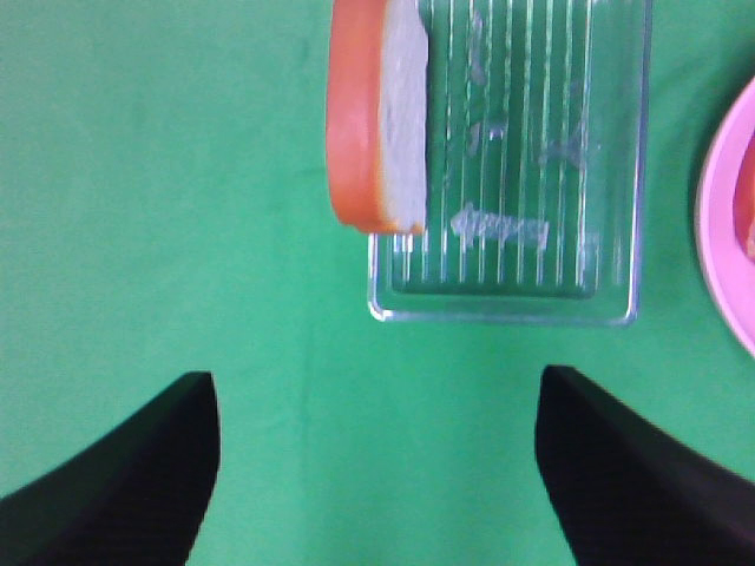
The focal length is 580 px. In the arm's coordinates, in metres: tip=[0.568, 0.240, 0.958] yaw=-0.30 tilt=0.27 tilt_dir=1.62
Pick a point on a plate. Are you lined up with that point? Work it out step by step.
Plate: pixel (727, 268)
Going straight down, the gripper lands at: (402, 268)
Gap right in the image: about 0.172 m
Gap up in the image: about 0.008 m
Image right, in the arm's axes = (cos(yaw), sin(yaw)) = (cos(-0.30), sin(-0.30)) = (0.955, -0.296)
Image up, in the arm's axes = (-sin(yaw), cos(yaw)) = (0.296, 0.955)
Move = gap right * image right + gap up * image up = 0.172 * (0.955, -0.296) + 0.008 * (0.296, 0.955) = (0.167, -0.043) m
Goal = tip + move = (0.568, 0.240) + (0.167, -0.043) = (0.735, 0.197) m
Distance to move = sqrt(0.167^2 + (-0.043)^2) = 0.172 m
Lined up (within 0.02 m)? 0.172 >= 0.02, so no
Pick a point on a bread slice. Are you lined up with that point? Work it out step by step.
Bread slice: pixel (379, 38)
Going straight down, the gripper lands at: (402, 268)
Gap right in the image: about -0.008 m
Gap up in the image: about 0.100 m
Image right, in the arm's axes = (cos(yaw), sin(yaw)) = (cos(-0.30), sin(-0.30)) = (0.955, -0.296)
Image up, in the arm's axes = (-sin(yaw), cos(yaw)) = (0.296, 0.955)
Move = gap right * image right + gap up * image up = -0.008 * (0.955, -0.296) + 0.100 * (0.296, 0.955) = (0.022, 0.098) m
Goal = tip + move = (0.568, 0.240) + (0.022, 0.098) = (0.590, 0.338) m
Distance to move = sqrt(0.022^2 + 0.098^2) = 0.100 m
Lined up (within 0.02 m)? 0.100 >= 0.02, so no
